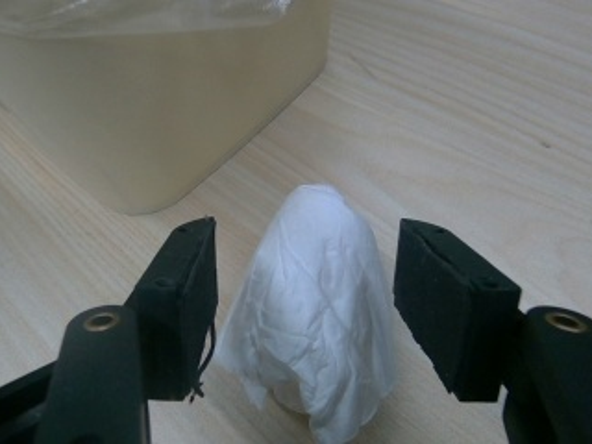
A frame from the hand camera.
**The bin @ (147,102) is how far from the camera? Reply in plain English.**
The z-distance from the camera to the bin @ (147,102) is 122 mm.

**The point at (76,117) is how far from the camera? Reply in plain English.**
The z-distance from the camera to the point at (76,117) is 115 mm.

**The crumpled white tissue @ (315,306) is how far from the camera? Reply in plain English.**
The z-distance from the camera to the crumpled white tissue @ (315,306) is 107 mm.

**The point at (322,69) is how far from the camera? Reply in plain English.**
The z-distance from the camera to the point at (322,69) is 206 mm.

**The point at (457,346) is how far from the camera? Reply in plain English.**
The z-distance from the camera to the point at (457,346) is 74 mm.

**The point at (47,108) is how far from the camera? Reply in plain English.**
The z-distance from the camera to the point at (47,108) is 112 mm.

